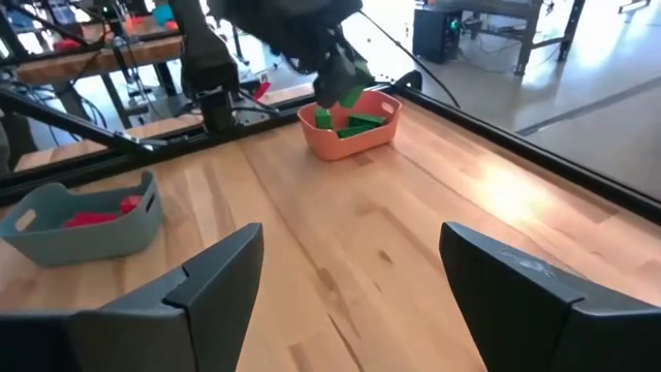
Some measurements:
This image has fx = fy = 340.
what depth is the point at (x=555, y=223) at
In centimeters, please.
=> about 37.6 cm
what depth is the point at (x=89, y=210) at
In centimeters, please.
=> about 43.9 cm
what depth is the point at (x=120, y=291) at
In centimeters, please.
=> about 34.9 cm
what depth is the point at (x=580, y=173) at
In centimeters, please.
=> about 42.2 cm
